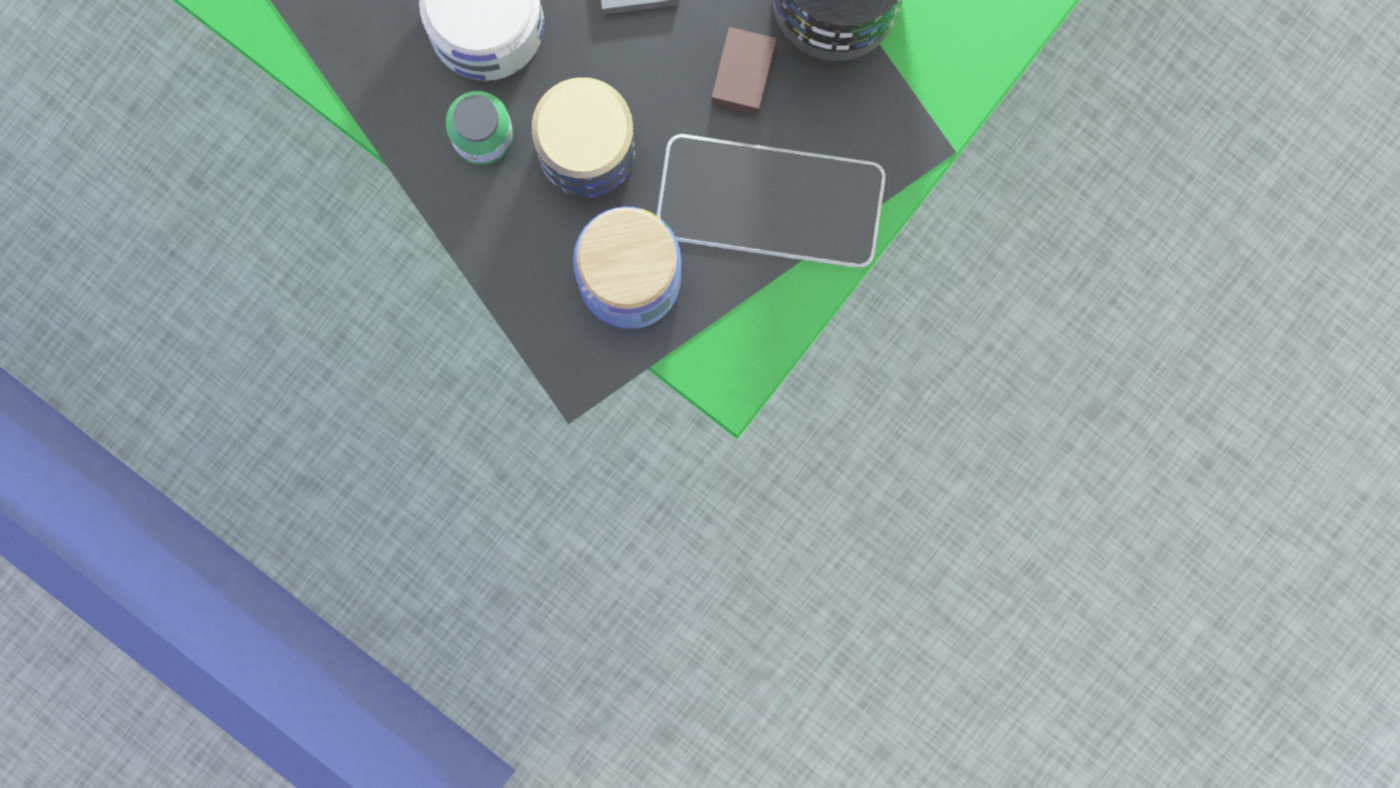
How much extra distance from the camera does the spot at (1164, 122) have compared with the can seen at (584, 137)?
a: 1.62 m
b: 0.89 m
b
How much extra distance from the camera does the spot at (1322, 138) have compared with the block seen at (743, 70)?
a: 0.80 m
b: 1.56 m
a
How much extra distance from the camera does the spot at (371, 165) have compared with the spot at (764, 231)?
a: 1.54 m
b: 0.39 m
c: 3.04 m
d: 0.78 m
d
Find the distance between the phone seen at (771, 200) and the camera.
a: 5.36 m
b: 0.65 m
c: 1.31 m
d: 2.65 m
d
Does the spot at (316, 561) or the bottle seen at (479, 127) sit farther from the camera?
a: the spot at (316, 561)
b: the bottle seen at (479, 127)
a
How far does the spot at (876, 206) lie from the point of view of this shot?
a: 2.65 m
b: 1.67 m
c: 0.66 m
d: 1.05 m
a
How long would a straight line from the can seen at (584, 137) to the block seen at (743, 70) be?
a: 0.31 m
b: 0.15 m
b
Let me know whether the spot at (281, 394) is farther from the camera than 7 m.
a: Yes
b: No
b
